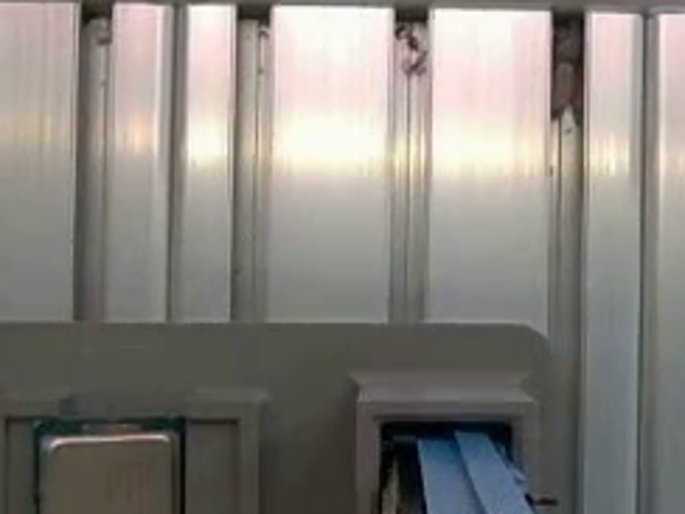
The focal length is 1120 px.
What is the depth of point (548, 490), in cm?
27.7
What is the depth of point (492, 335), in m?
0.27
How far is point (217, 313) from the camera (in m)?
0.28
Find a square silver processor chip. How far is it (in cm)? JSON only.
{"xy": [108, 484], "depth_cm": 26.2}
